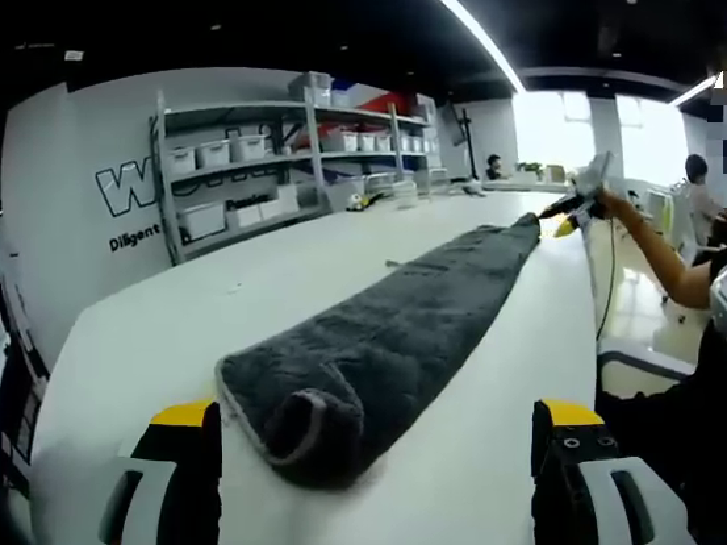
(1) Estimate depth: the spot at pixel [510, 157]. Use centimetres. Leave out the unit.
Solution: 488.1
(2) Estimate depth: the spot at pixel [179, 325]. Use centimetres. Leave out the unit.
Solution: 38.3
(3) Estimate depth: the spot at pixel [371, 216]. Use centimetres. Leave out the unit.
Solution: 117.9
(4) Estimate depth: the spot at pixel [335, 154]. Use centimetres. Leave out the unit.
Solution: 288.7
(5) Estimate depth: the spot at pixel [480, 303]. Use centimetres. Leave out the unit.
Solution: 28.8
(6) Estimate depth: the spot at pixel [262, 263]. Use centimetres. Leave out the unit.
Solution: 67.5
